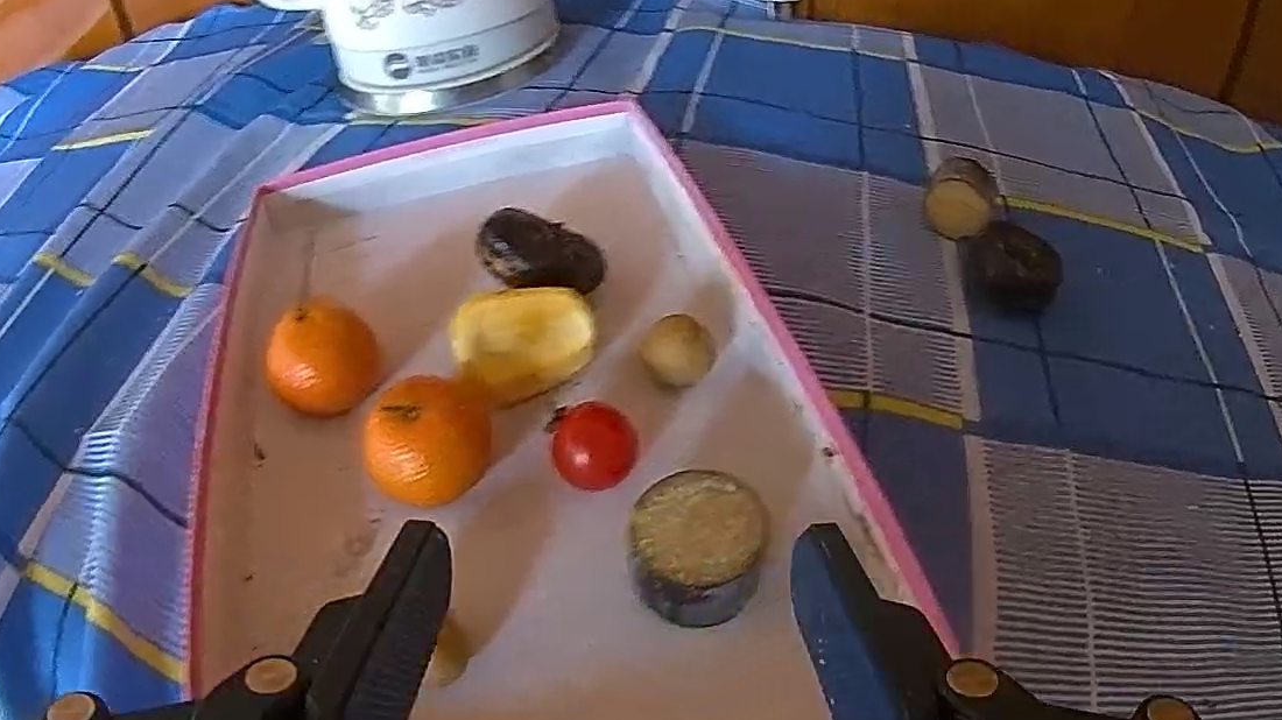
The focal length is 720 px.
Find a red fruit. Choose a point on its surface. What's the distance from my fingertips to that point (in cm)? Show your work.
Where the fingertips would meet: at (617, 533), depth ≈ 13.1 cm
Red fruit: at (594, 440), depth ≈ 20.4 cm
Forward = object depth - fingertip depth = 20.4 - 13.1 = 7.3 cm
Right of the fingertips ≈ -0.7 cm
Down from the fingertips ≈ -0.8 cm
Total distance = √(forward² + right² + down²) = √(7.3² + (-0.7)² + (-0.8)²) = 7.4 cm
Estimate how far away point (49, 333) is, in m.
0.29
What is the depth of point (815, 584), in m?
0.10
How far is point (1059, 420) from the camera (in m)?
0.23
